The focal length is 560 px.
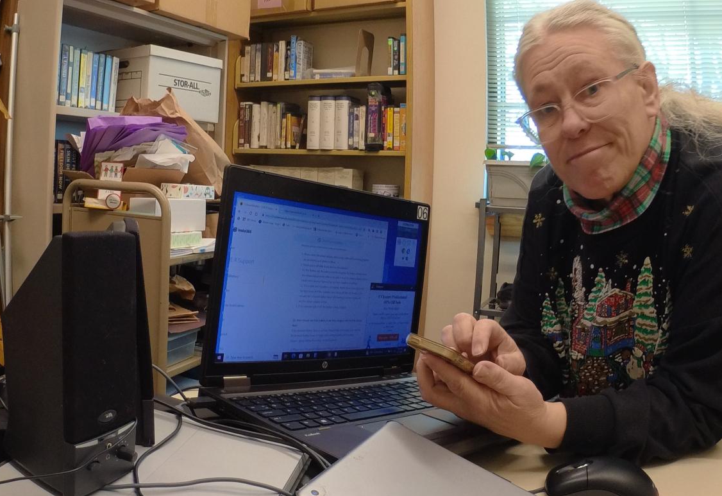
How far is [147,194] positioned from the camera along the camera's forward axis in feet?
6.10

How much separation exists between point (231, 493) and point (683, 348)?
0.57 m

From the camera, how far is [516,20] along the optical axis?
3.03 m

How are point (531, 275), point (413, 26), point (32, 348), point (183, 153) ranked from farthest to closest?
point (413, 26) > point (183, 153) > point (531, 275) > point (32, 348)

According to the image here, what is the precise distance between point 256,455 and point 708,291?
1.92ft

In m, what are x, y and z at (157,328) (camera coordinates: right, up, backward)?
(-0.61, -0.24, -1.66)

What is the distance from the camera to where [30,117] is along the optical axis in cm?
206

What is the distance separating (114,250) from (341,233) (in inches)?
15.3

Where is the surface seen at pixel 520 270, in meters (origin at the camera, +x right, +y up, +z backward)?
(0.29, -0.04, -1.01)

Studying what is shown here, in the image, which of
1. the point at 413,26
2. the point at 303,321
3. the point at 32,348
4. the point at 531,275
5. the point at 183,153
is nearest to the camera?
the point at 32,348

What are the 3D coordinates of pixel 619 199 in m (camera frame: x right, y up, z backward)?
(0.39, 0.07, -0.85)

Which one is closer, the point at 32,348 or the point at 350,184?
the point at 32,348

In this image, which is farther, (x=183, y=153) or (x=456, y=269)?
(x=456, y=269)

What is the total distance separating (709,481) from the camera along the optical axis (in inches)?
24.2

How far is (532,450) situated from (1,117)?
223 centimetres

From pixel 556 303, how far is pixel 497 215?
184 cm

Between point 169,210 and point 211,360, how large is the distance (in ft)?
3.45

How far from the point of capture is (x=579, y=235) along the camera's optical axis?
93cm

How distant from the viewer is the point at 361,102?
319 centimetres

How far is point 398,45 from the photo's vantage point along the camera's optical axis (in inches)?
113

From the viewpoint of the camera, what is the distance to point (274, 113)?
10.4ft

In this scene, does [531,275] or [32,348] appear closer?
[32,348]

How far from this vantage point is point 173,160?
1.89 meters
